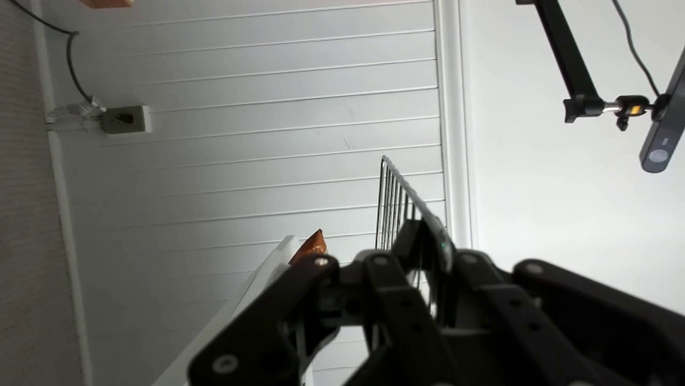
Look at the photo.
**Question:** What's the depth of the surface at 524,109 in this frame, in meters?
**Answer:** 1.151 meters.

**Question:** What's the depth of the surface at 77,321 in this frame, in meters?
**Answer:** 1.198 meters.

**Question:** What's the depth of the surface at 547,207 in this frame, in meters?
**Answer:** 1.175 meters.

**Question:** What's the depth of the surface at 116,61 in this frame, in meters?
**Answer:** 1.122 meters.

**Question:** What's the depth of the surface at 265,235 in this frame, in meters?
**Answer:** 1.195 meters.

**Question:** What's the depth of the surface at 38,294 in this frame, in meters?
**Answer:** 1.054 meters.

